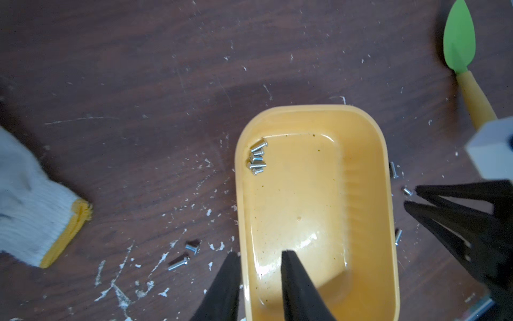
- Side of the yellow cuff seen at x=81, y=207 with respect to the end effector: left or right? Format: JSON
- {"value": "left"}
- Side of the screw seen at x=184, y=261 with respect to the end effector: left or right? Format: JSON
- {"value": "left"}
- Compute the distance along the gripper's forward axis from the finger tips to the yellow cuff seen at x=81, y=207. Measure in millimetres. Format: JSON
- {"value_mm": 80}
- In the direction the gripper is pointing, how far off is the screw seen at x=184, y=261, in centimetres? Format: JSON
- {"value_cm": 7.2}
